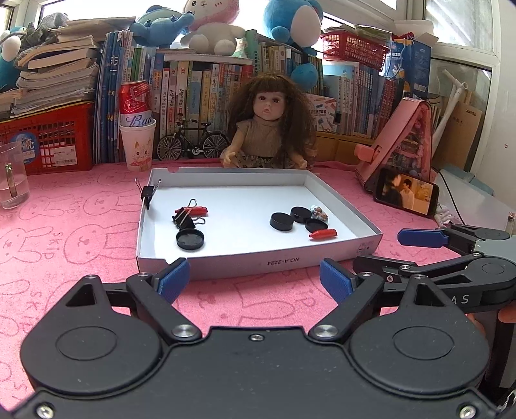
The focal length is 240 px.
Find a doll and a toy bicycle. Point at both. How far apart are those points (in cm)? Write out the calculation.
Doll: at (271, 128), depth ≈ 48.8 cm
Toy bicycle: at (174, 146), depth ≈ 51.4 cm
Gap in the image plane ≈ 21.8 cm
Depth gap = 51.4 − 48.8 = 2.6 cm
Distance = √(gap in the image plane² + depth gap²) = √(21.8² + 2.6²) = 22.0 cm
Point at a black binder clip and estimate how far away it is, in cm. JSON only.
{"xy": [147, 192], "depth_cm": 30.3}
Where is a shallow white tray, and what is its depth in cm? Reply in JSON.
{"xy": [241, 199], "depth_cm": 39.5}
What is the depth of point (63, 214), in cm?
27.9
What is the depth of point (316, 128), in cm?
61.7
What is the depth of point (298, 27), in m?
0.507
